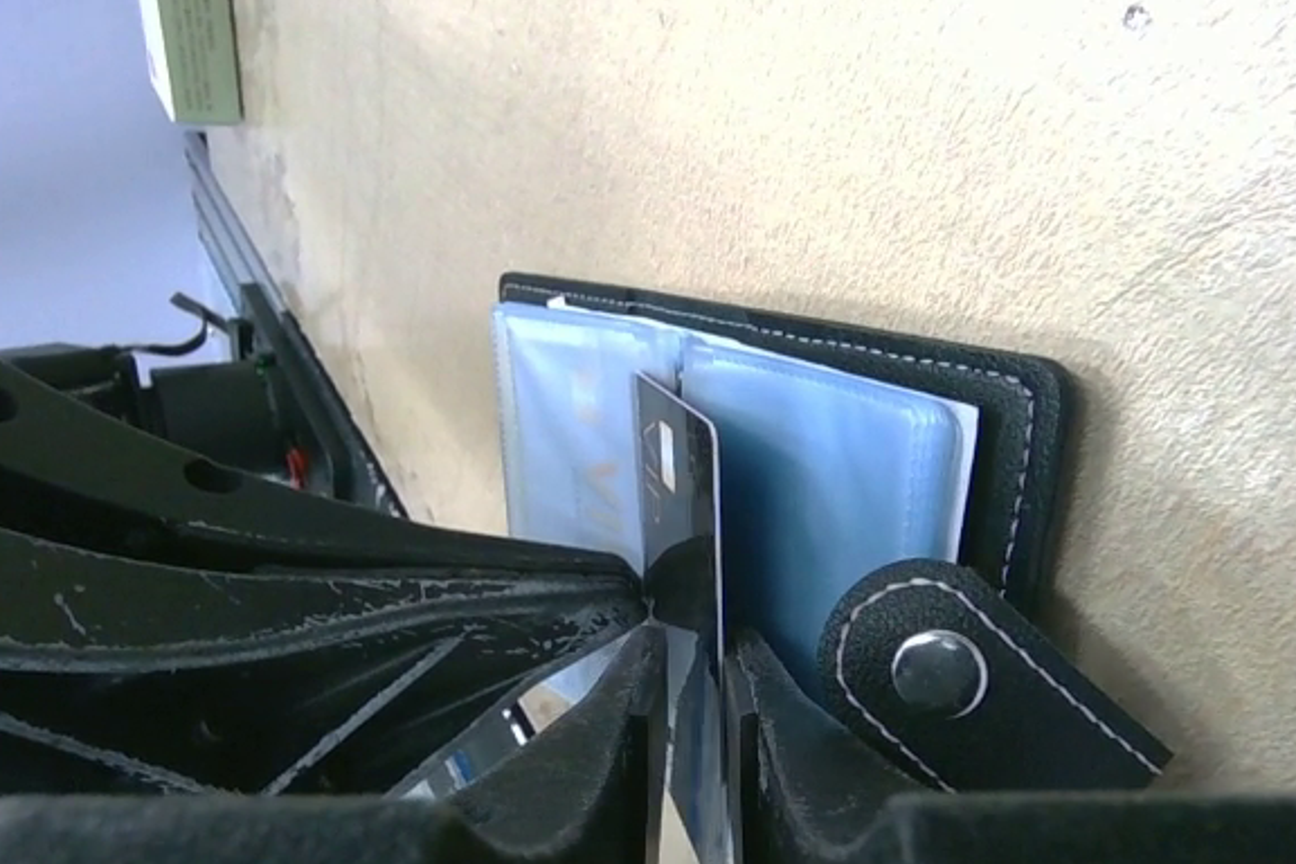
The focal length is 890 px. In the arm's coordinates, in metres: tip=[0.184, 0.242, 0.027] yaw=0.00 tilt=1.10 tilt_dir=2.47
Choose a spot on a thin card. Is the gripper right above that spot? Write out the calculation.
Thin card: pixel (678, 473)
Going straight down, the gripper lands at: (700, 639)
Offset right in the image ≈ -0.010 m
Offset up in the image ≈ 0.027 m
Image right, in the arm's axes = (cos(yaw), sin(yaw)) = (cos(0.00), sin(0.00)) = (1.000, 0.000)
Image up, in the arm's axes = (-sin(yaw), cos(yaw)) = (0.000, 1.000)
Move = offset right × image right + offset up × image up = -0.010 × (1.000, 0.000) + 0.027 × (0.000, 1.000) = (-0.010, 0.027) m
Target = tip + move = (0.184, 0.242) + (-0.010, 0.027) = (0.174, 0.269) m
Length of the move = √((-0.010)² + 0.027²) = 0.029 m
Lined up (within 0.02 m)? 0.029 ≥ 0.02, so no
